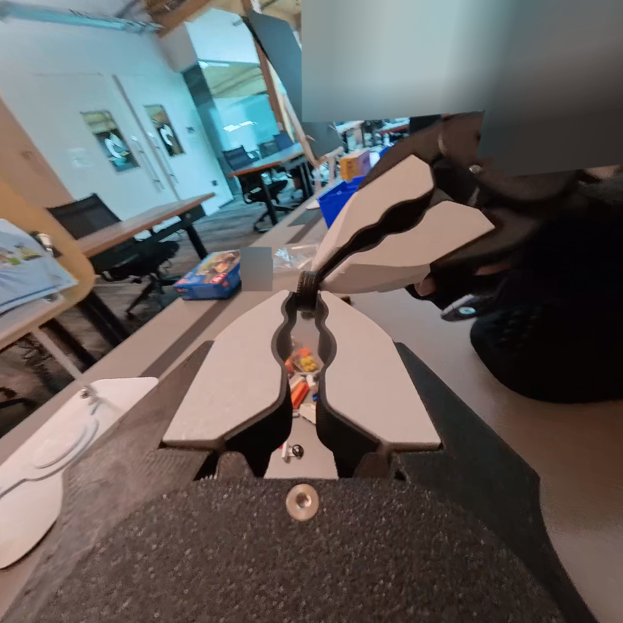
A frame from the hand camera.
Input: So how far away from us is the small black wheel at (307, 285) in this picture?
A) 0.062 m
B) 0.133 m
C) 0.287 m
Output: B
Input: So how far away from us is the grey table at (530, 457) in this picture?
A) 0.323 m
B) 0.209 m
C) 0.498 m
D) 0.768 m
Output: B
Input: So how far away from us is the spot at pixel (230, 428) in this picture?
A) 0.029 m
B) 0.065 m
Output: B
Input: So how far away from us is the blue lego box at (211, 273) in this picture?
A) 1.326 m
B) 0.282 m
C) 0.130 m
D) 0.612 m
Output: D
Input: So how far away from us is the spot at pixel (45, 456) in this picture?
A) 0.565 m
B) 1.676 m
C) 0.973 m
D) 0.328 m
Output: D
